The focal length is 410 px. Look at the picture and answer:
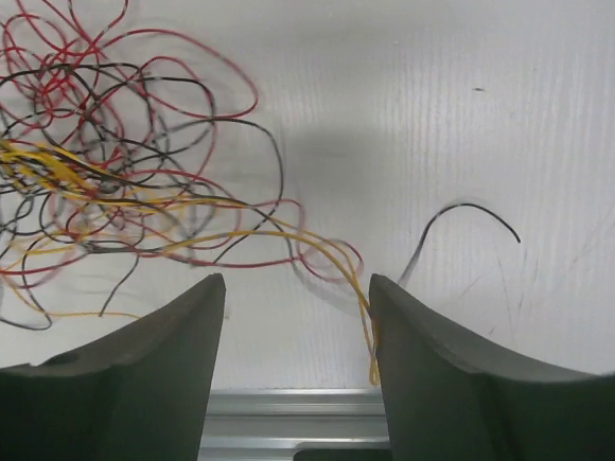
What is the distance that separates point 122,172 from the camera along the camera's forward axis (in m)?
0.26

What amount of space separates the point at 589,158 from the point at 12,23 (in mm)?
337

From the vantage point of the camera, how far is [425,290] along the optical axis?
0.840 feet

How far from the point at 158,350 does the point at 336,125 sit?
18.3cm

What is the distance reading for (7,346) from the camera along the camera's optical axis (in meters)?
0.30

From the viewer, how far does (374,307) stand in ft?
0.45

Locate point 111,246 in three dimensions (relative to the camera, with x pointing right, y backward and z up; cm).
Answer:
(-12.9, -27.2, -1.0)

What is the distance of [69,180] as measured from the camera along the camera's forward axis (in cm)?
25.8

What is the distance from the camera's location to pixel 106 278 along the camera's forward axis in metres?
0.28

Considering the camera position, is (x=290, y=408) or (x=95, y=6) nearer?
(x=95, y=6)

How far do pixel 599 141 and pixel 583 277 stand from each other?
0.08 metres

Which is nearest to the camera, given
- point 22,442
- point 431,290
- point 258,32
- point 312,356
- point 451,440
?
point 22,442

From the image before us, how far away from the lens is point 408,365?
0.10m

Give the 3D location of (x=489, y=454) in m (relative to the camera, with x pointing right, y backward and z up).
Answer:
(0.027, -0.061, -0.033)

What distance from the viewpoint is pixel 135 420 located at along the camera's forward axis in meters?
0.07

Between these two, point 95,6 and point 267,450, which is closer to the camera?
point 95,6

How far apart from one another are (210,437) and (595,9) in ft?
1.17

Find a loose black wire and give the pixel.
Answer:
(466,205)
